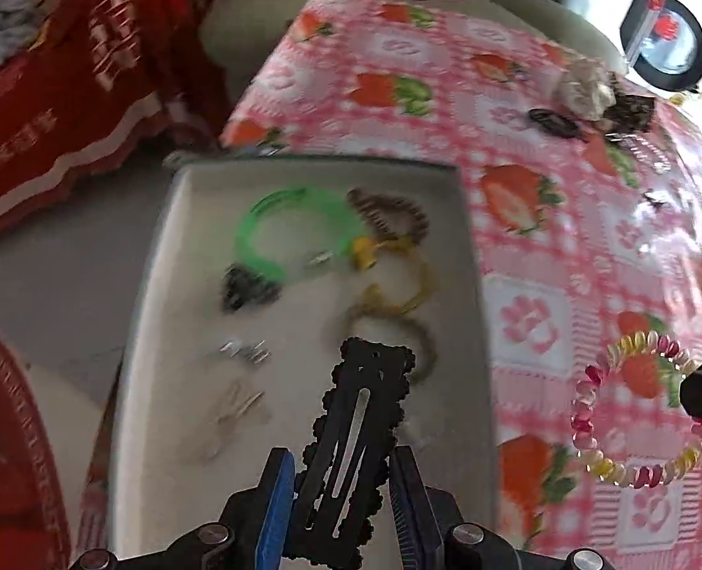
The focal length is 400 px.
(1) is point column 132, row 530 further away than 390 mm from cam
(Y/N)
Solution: N
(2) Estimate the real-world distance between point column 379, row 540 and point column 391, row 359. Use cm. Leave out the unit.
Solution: 12.6
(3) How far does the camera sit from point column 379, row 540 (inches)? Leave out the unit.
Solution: 7.3
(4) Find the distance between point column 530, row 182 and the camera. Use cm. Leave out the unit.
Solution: 33.4
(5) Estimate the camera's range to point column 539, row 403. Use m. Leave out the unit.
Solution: 0.236
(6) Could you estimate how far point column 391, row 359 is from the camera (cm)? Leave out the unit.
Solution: 13.4
